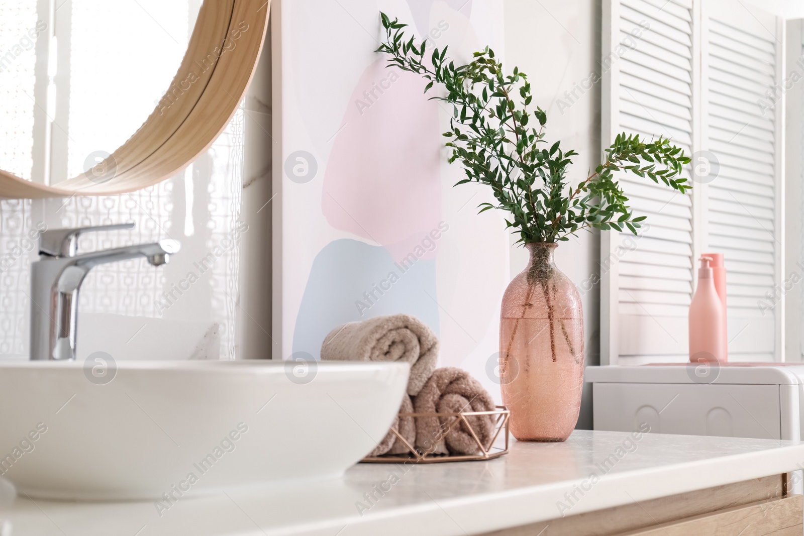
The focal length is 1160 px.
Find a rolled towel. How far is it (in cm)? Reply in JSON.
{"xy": [387, 345], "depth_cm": 144.4}
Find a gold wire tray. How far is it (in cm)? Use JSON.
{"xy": [450, 457], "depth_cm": 145.2}
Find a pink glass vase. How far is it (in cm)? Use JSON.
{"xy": [542, 350], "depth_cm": 169.3}
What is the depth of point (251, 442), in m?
1.194
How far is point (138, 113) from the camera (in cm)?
156.1
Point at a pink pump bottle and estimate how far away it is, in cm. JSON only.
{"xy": [707, 320], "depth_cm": 223.9}
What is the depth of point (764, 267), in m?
2.798
